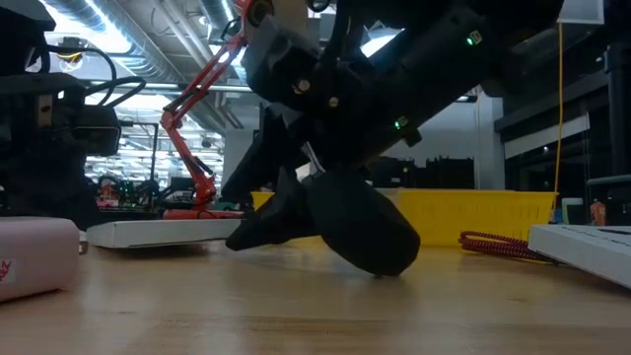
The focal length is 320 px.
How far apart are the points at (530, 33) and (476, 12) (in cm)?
3.7
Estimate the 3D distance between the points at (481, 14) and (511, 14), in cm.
1.7
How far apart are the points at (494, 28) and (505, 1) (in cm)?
1.6
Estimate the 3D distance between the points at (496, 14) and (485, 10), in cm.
0.8
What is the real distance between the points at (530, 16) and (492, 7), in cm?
2.9
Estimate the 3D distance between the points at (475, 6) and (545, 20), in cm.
4.5
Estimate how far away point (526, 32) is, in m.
0.21
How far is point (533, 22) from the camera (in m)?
0.21
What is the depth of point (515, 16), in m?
0.20
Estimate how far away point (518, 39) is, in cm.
22.0
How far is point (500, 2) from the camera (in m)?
0.20
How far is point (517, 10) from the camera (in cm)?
20.7
